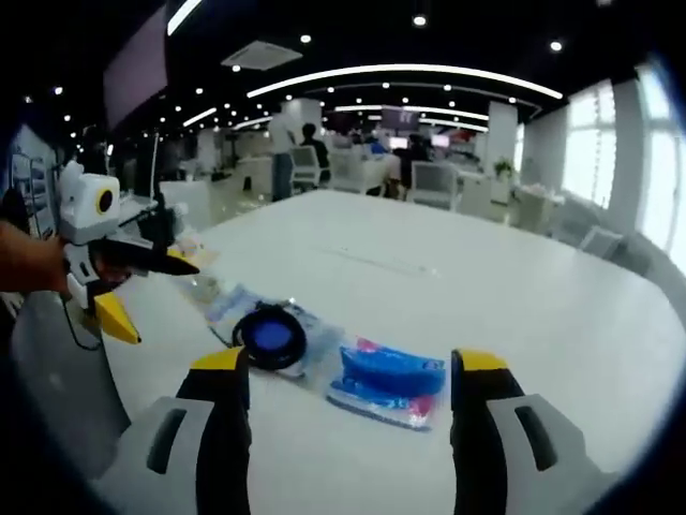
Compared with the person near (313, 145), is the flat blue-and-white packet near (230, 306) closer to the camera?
yes
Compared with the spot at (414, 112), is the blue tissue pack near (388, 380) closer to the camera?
yes
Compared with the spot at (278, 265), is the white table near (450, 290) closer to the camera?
yes
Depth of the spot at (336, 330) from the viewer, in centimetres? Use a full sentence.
The distance from the camera to the spot at (336, 330) is 32.3 centimetres.
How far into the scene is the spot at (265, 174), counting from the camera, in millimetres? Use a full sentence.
The spot at (265, 174) is at a depth of 4296 millimetres.
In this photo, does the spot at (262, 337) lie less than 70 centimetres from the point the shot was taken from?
yes
